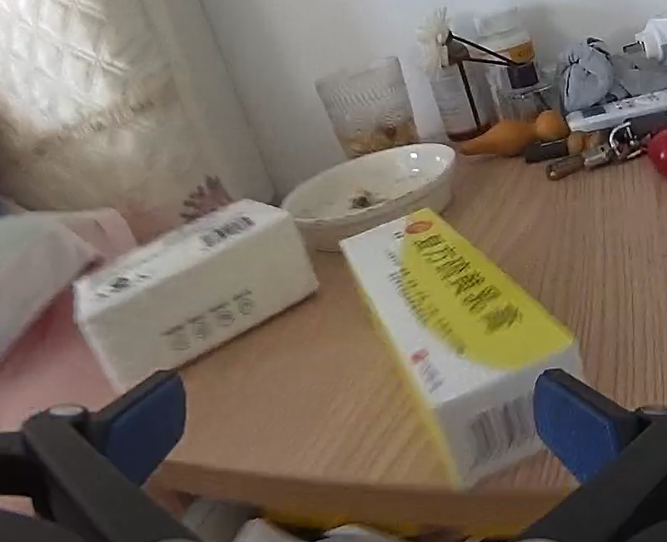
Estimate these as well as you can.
depth from camera for point (480, 304)
A rough figure will do. About 0.22 meters.
Depth ordering question: the yellow-and-white box at (458, 331) in front of point (122, 361) relative to the camera? Yep.
Looking at this photo, is the white tissue pack at (196, 294) farther from the camera than point (277, 169)? Nope.
Out of point (217, 101) and point (390, 450), which one is the farther away? Point (217, 101).
So how far away from us is point (453, 435) in this picture? A rough figure will do. About 0.19 meters.
Depth reading at point (77, 504)? A rough figure will do. About 0.07 meters.
Length of the straight line joining the white tissue pack at (196, 294) and point (453, 435)? A rough figure will do. About 0.19 meters.
